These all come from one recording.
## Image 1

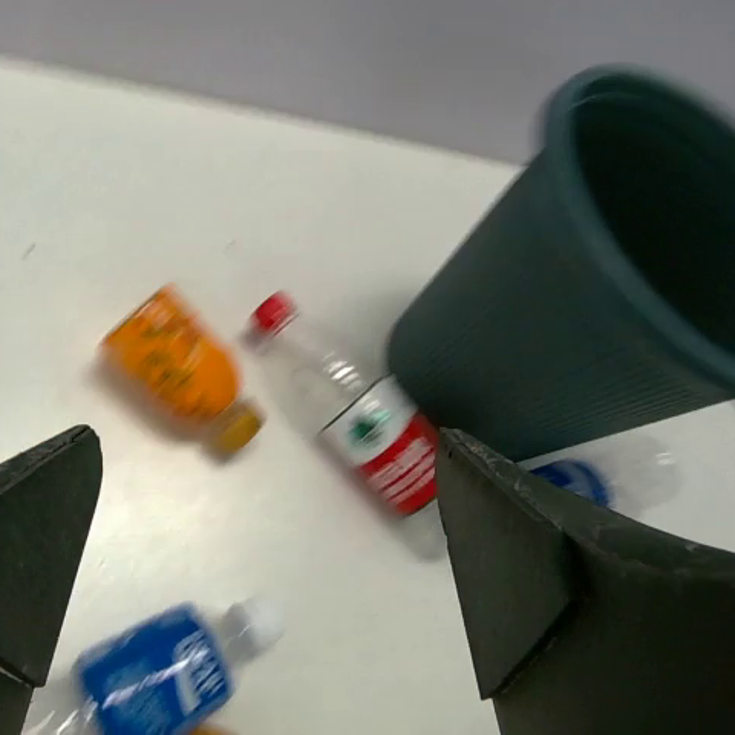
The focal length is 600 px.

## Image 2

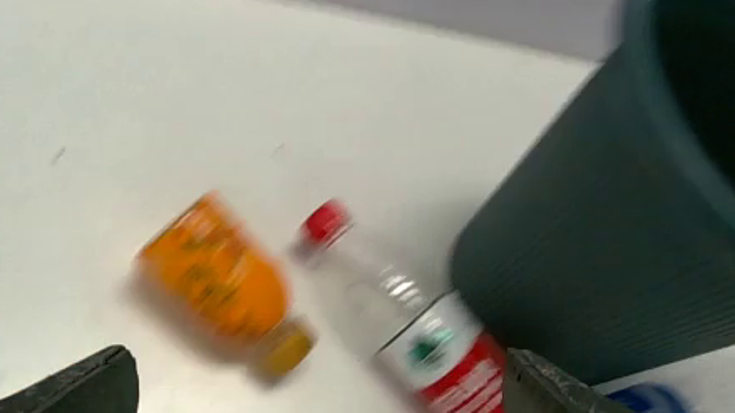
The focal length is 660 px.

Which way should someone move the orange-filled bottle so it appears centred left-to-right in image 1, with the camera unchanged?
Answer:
right
